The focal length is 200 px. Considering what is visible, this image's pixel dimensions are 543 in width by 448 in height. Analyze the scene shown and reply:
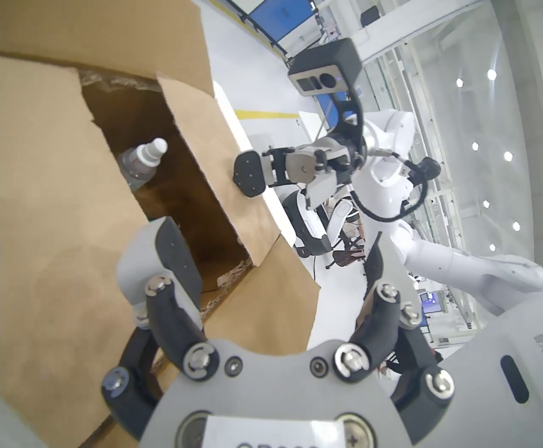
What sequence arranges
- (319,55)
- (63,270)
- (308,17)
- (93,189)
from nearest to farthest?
(63,270), (93,189), (319,55), (308,17)

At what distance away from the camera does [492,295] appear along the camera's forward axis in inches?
15.45

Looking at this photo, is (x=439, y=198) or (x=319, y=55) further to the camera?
(x=439, y=198)

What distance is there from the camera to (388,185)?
0.329m

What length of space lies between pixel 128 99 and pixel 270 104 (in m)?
3.377

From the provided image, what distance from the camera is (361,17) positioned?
4.456m

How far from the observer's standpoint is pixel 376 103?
5852 mm

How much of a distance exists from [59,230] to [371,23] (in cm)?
685.7

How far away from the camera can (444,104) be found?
5.033 m

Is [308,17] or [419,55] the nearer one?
[308,17]

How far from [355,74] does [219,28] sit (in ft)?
10.625

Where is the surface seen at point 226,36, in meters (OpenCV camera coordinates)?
(-0.651, -2.391, 2.454)

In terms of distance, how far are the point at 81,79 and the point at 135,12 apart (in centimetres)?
9.3

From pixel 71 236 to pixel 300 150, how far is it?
0.221 meters

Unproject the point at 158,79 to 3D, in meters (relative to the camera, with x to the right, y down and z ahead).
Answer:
(-0.126, -0.153, 0.205)

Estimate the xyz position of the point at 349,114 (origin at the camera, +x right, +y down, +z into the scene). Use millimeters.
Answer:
(92, -139, 254)

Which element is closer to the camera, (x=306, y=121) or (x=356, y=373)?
(x=356, y=373)

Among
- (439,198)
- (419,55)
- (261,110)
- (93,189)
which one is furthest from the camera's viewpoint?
(439,198)

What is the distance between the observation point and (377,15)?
14.183 ft

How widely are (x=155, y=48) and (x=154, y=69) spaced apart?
24 mm

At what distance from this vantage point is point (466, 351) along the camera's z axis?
1.107 feet

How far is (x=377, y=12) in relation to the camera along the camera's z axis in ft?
14.030

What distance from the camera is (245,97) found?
2.474 m
